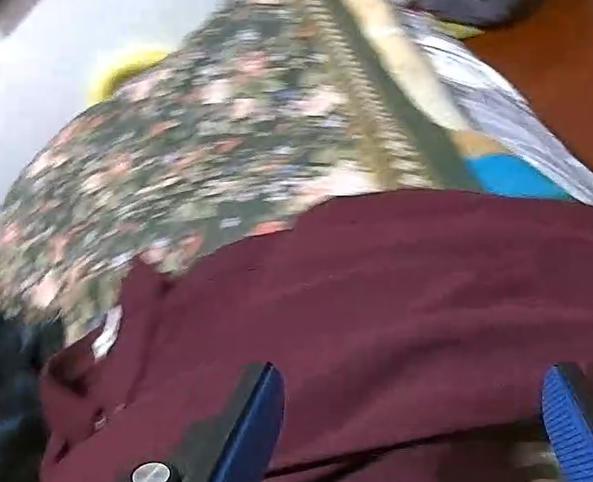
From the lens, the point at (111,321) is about 44 cm away.
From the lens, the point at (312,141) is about 55 cm away.
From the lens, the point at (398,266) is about 25 cm away.
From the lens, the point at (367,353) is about 21 cm away.
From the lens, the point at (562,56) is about 107 cm away.
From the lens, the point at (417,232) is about 26 cm away.
